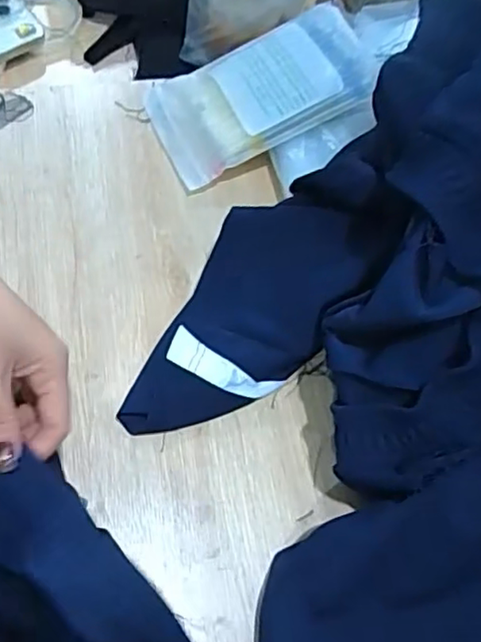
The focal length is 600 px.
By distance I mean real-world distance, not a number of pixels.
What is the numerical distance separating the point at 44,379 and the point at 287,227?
0.216 metres

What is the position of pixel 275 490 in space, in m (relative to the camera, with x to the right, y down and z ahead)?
(0.022, 0.122, 0.421)

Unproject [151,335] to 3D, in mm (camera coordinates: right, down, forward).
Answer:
(-70, 14, 450)

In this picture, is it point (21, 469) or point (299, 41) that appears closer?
point (21, 469)

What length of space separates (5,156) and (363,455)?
0.374 meters

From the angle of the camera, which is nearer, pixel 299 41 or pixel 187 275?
pixel 187 275

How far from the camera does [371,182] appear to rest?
17.63 inches

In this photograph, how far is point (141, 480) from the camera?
0.402 m

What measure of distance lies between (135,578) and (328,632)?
0.475 feet

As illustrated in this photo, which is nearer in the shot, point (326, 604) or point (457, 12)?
point (326, 604)

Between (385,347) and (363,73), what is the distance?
0.244 metres

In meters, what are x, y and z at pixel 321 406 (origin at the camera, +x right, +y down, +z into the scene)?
(0.055, 0.068, 0.459)

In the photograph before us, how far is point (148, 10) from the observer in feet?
2.134

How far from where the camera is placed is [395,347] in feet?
1.312

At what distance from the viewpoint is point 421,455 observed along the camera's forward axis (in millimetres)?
373

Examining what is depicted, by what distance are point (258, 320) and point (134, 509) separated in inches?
6.34

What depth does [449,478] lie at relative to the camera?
1.200 ft

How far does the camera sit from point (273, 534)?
0.405 meters

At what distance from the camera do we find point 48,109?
53.3 centimetres

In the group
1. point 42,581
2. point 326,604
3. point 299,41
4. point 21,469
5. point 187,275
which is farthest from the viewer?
point 299,41

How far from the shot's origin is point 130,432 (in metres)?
0.413

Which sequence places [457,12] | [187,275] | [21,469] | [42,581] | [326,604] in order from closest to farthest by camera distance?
[42,581]
[21,469]
[326,604]
[457,12]
[187,275]

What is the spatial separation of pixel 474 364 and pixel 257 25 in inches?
14.91
